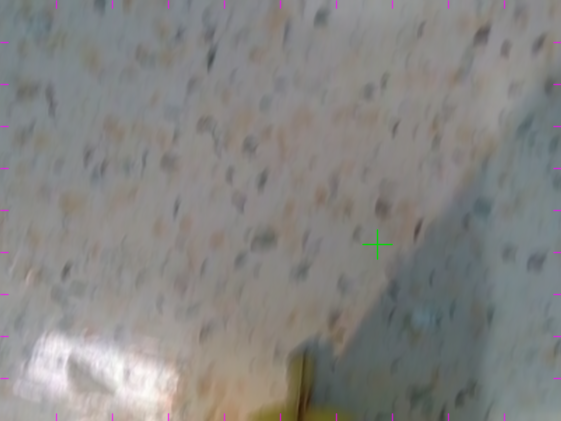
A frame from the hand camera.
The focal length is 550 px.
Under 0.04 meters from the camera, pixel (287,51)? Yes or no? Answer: No.
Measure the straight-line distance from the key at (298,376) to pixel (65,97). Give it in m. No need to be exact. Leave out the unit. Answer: 0.06
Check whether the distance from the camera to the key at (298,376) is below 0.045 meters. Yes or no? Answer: No.
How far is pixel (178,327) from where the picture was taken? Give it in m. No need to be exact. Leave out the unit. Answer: 0.10
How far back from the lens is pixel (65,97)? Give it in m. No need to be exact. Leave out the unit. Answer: 0.09
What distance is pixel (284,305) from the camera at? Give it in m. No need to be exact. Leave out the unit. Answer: 0.09
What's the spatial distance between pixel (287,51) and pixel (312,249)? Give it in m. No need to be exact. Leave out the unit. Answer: 0.03
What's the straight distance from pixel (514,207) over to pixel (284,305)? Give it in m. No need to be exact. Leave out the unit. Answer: 0.04
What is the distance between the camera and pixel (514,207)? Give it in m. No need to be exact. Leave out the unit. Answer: 0.09
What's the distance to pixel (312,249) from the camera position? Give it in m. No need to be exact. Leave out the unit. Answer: 0.09
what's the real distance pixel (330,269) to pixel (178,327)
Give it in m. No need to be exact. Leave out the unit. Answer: 0.03
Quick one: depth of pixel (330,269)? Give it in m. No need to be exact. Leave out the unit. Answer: 0.09
